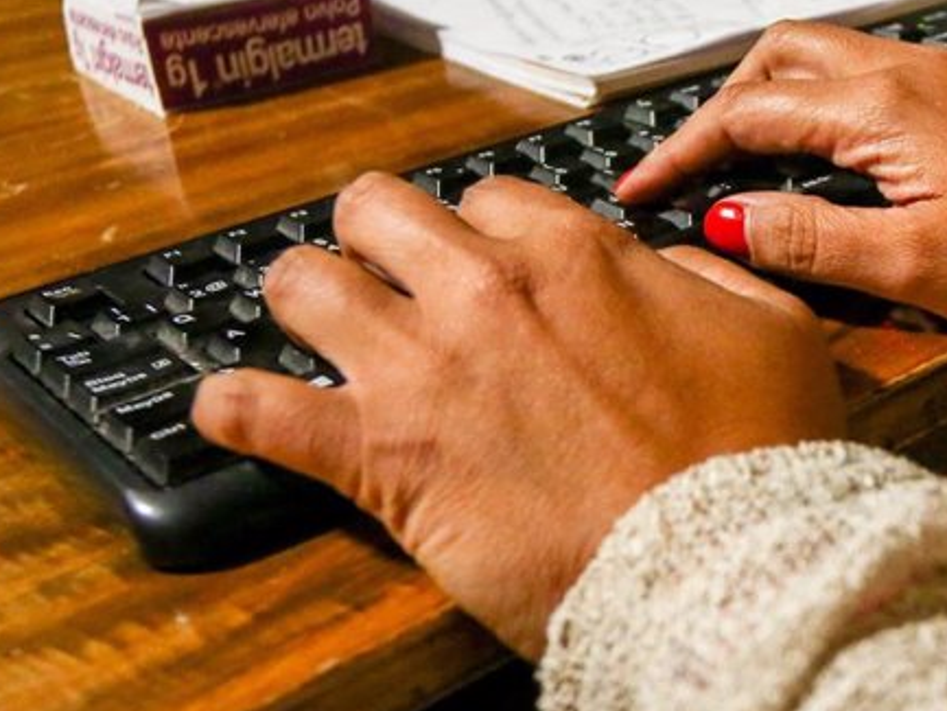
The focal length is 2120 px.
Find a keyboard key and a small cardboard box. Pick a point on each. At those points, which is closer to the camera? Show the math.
Keyboard key: at (125, 381), depth ≈ 48.7 cm
Small cardboard box: at (219, 22), depth ≈ 68.5 cm
Comparison: 48.7 < 68.5
Closer: keyboard key
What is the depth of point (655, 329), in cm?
49.6
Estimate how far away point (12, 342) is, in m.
0.509
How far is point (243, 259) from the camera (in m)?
0.535
